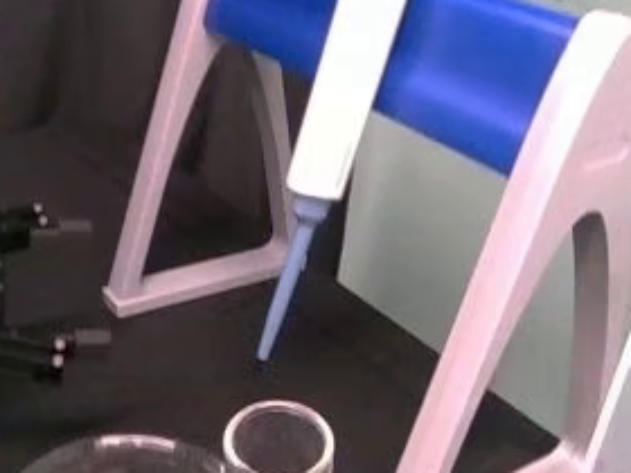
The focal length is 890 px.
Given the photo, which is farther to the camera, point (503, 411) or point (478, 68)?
point (503, 411)

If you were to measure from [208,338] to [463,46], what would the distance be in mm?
290

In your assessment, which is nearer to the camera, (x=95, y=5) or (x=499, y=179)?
(x=95, y=5)

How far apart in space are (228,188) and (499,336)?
662 mm

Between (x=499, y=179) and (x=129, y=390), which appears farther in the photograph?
(x=499, y=179)

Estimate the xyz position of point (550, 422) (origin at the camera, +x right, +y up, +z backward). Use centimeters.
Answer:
(24.3, -19.5, -95.7)

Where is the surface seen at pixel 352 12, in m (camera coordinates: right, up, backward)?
(0.016, 0.103, -0.415)

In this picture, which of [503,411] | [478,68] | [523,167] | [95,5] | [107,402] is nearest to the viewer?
[523,167]

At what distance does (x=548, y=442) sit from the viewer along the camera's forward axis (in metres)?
0.559

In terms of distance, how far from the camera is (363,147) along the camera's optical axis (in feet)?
3.523

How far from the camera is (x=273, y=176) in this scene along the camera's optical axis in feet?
2.170

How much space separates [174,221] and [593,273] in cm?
40.4

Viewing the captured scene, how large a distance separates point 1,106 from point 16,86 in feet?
0.086

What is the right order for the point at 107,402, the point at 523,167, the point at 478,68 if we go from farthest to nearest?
the point at 107,402
the point at 478,68
the point at 523,167

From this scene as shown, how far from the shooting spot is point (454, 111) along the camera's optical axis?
41.1 cm

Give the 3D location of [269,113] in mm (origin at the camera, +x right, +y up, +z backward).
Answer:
(-33, 86, -625)

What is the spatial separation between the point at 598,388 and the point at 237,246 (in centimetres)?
33.6

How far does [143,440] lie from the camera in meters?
0.339

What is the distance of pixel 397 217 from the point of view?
1.056m

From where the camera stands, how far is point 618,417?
0.384 m

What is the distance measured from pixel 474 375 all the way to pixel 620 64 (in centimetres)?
14.0

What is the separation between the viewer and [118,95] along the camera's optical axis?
3.046 ft

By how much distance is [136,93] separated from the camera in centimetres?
93.5
